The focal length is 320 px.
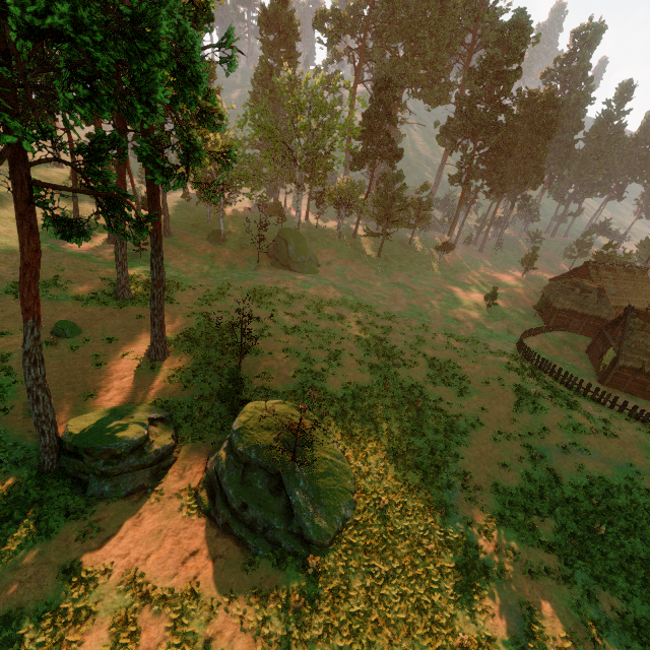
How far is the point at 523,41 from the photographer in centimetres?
5075

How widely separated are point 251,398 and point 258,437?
21.1 feet

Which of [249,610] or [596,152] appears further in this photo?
[596,152]

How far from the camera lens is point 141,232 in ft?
48.8

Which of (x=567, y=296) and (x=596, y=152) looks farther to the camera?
(x=596, y=152)

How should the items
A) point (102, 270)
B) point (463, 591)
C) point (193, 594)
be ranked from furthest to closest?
point (102, 270) → point (463, 591) → point (193, 594)

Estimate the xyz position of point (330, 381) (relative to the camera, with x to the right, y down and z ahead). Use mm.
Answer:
(433, 4366, 25172)

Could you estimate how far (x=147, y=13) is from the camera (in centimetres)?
750

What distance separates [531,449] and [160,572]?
72.9ft

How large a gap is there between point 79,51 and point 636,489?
31.7 metres

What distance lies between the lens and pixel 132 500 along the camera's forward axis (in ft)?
48.8

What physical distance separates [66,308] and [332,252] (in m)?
36.9

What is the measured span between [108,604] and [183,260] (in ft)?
125

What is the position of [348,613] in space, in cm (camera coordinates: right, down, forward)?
(93, 1129, 1270)

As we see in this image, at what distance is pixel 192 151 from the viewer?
1519cm

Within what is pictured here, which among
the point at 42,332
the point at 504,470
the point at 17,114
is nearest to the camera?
the point at 17,114

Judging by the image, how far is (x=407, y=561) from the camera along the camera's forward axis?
14.8 m

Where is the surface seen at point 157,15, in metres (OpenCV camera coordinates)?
(-3.78, -6.99, 7.34)

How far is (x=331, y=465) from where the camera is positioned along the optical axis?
16891 millimetres

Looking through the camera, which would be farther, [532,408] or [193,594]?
[532,408]

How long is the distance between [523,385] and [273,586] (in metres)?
24.0

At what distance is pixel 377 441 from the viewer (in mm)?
20594

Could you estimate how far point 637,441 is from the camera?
74.3ft
